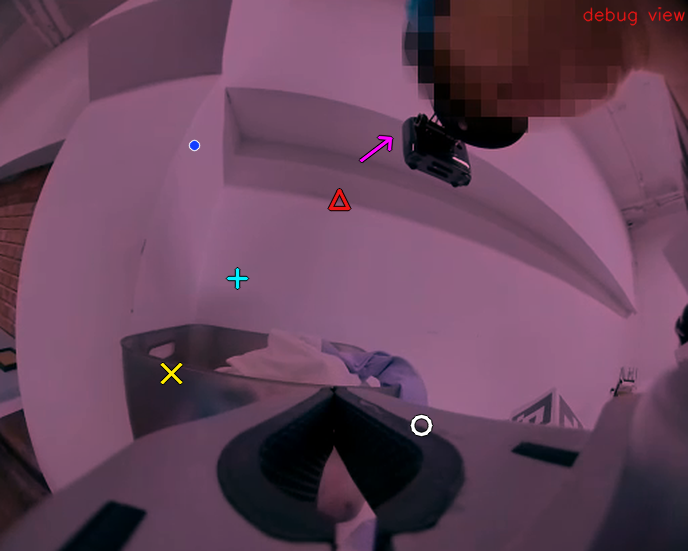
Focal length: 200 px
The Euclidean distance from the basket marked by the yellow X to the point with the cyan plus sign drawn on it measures 0.28 metres.
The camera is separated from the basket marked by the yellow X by 0.14 metres.
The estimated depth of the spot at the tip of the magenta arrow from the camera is 0.43 metres.
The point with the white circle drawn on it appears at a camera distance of 0.05 metres.
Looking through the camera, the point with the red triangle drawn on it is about 0.49 metres away.
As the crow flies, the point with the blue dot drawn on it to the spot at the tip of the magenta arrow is 0.41 metres.
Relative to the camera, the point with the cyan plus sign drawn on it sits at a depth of 0.40 metres.
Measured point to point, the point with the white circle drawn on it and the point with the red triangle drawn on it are 0.49 metres apart.
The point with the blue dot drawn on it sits 0.27 metres from the camera.
